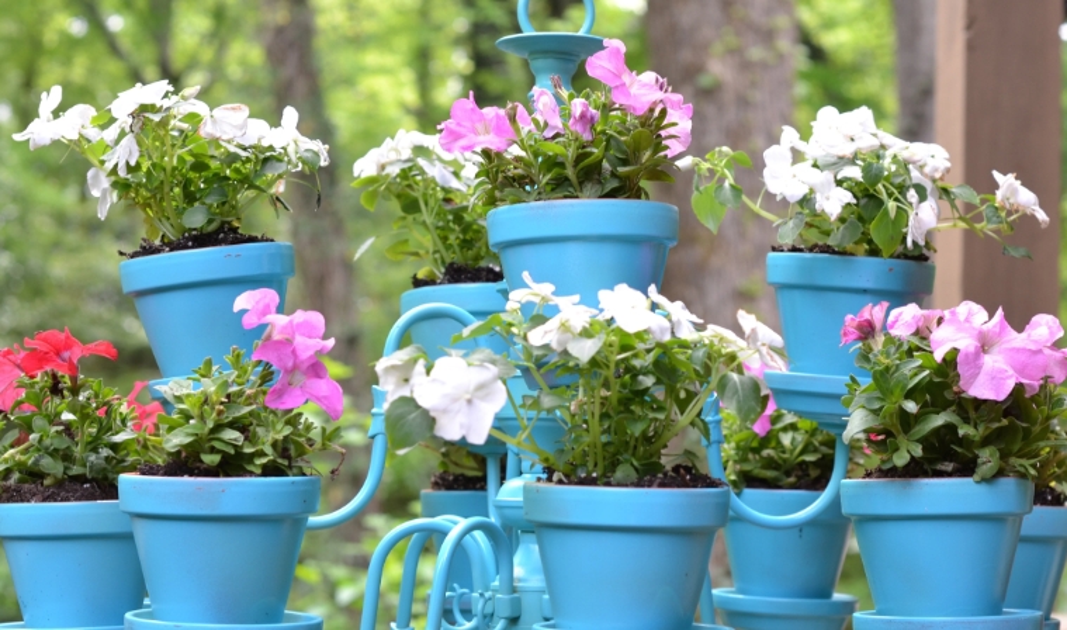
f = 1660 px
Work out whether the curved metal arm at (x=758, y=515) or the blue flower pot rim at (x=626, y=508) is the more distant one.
curved metal arm
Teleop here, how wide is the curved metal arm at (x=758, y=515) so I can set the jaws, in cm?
8.3
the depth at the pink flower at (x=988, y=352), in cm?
92.2
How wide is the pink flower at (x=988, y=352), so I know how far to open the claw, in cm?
6.3
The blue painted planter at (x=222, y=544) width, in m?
0.089
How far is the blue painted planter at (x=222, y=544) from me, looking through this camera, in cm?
90.8
